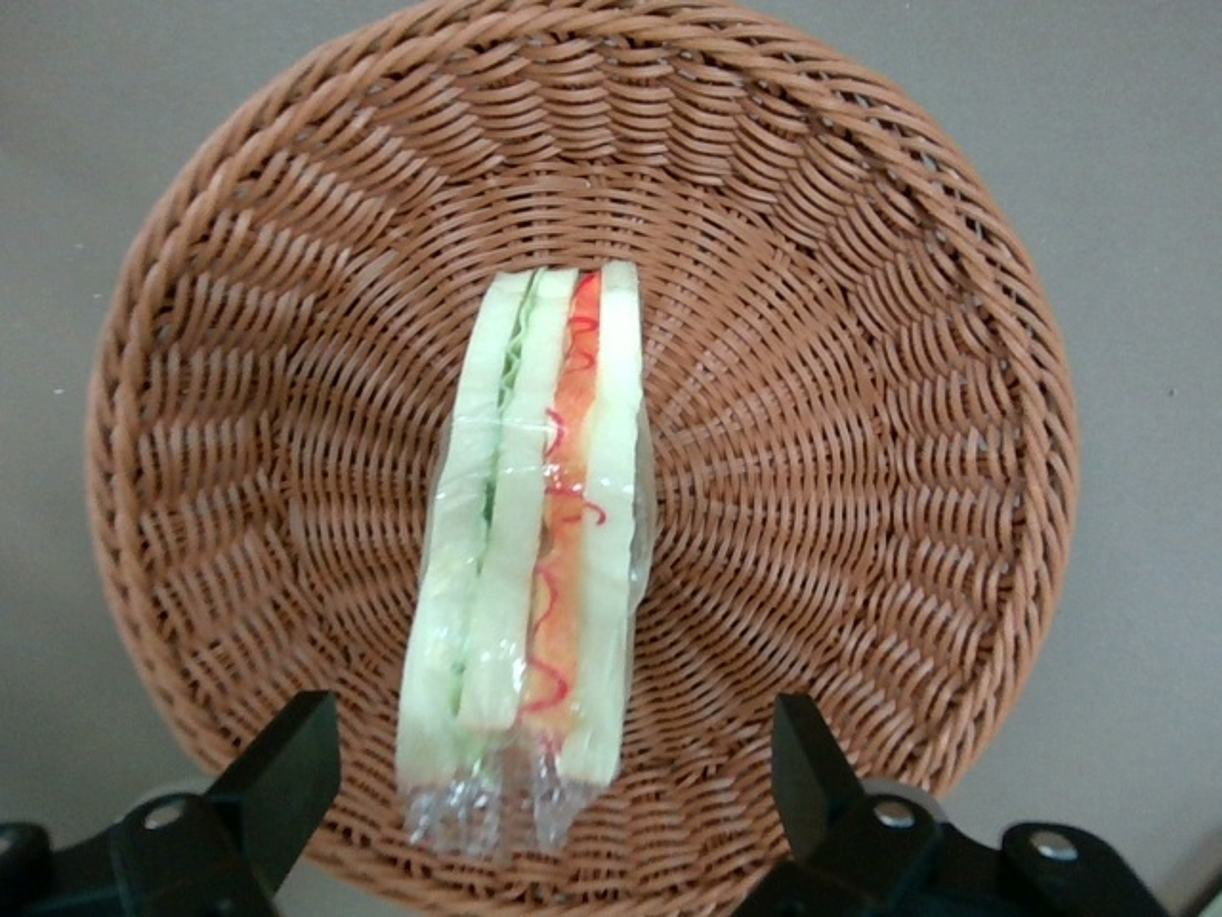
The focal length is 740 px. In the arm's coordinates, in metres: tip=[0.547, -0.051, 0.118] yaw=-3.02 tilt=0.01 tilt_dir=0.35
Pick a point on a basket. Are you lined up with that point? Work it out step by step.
Basket: at (917, 249)
Spot straight below the gripper: (561, 705)
Error right in the picture ≈ 0.103 m
Error up in the picture ≈ 0.106 m
Picture right, in the arm's axes = (cos(yaw), sin(yaw)) = (cos(-3.02), sin(-3.02)) = (-0.993, -0.121)
Picture up, in the arm's axes = (-sin(yaw), cos(yaw)) = (0.121, -0.993)
Move = error right · picture right + error up · picture up = 0.103 · (-0.993, -0.121) + 0.106 · (0.121, -0.993) = (-0.089, -0.118) m
Target = tip + move = (0.547, -0.051) + (-0.089, -0.118) = (0.458, -0.169) m
Length of the move = √((-0.089)² + (-0.118)²) = 0.148 m
Lined up (within 0.02 m)? 0.148 ≥ 0.02, so no
